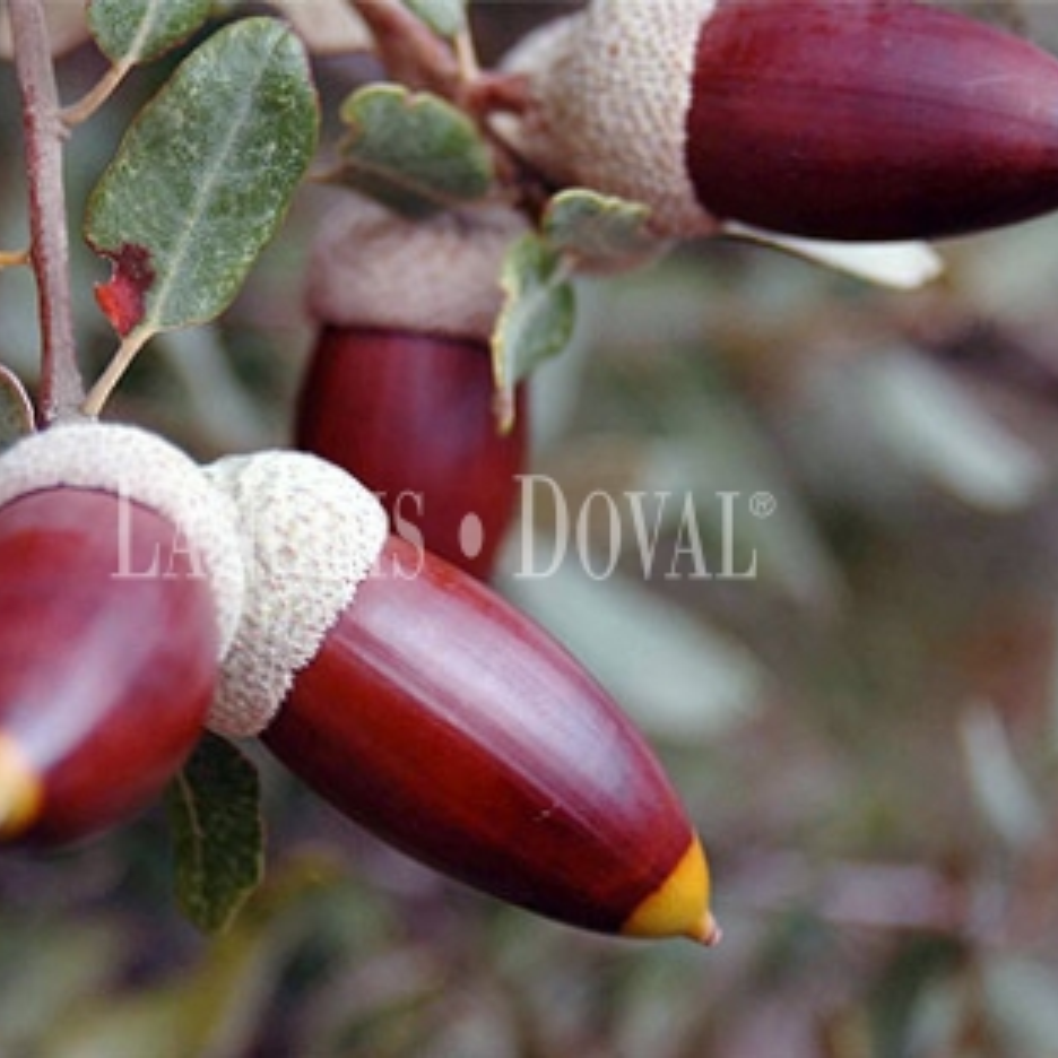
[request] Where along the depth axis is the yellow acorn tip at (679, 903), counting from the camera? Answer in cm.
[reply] 17.4 cm.
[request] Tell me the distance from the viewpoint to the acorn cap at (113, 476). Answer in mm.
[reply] 158 mm.
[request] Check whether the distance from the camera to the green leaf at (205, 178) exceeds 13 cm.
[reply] Yes.
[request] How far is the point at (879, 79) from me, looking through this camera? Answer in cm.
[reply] 18.6 cm.
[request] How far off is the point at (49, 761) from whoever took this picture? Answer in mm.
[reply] 144 mm.
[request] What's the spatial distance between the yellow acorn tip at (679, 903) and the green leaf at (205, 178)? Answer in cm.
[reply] 4.9 cm.
